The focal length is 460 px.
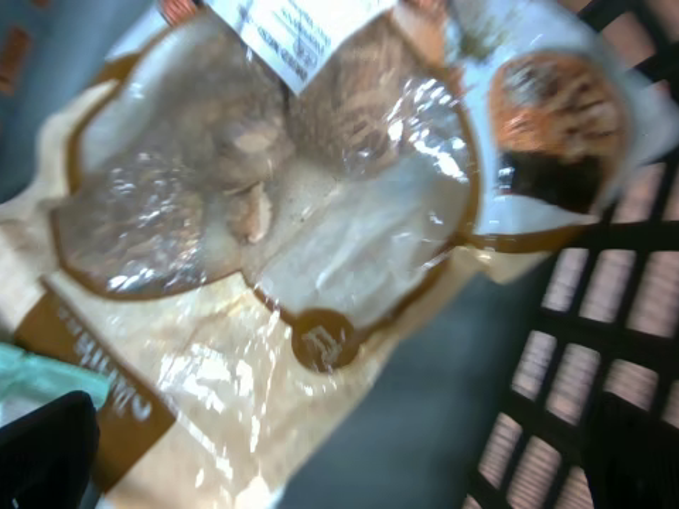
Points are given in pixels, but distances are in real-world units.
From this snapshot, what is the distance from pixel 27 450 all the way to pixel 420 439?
0.546ft

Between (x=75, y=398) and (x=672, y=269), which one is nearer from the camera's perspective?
(x=75, y=398)

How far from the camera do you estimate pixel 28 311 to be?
16.5cm

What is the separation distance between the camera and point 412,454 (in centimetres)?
20.5

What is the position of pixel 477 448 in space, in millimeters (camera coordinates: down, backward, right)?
(85, -201, 60)

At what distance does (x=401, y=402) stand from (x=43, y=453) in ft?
0.506

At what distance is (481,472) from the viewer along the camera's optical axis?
0.632 feet

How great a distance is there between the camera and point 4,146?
180 millimetres

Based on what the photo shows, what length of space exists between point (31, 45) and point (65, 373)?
0.417ft

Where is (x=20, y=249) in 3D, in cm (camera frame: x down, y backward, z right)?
(-0.2, -16.6, -11.7)

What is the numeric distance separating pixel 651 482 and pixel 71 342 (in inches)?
6.78

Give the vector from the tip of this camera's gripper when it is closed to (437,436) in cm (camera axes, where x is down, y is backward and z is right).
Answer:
(4.7, -11.0, 4.6)

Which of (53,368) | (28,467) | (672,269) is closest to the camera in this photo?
(28,467)

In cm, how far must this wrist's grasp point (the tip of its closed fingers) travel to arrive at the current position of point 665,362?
10.5

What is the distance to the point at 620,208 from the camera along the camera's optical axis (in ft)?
0.563

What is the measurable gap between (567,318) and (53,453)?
17.2 cm

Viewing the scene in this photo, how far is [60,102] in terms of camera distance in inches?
7.59

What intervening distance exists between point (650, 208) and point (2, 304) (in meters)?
0.233

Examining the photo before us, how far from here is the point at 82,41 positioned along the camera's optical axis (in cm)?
19.2

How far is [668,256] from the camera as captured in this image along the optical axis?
5.70 inches

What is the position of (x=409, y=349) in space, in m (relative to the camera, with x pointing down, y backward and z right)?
(0.043, -0.207, 0.031)

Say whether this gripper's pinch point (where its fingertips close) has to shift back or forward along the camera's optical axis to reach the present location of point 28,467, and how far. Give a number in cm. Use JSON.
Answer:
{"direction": "back", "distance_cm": 2.2}

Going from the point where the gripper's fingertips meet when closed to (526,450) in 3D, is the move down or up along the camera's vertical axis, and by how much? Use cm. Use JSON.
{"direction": "down", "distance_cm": 4.1}

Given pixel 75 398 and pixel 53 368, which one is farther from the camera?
pixel 53 368

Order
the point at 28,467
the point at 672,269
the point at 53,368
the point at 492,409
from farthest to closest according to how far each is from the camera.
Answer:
the point at 492,409 → the point at 53,368 → the point at 672,269 → the point at 28,467

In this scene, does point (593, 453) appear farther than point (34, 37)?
No

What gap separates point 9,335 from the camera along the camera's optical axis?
16.7cm
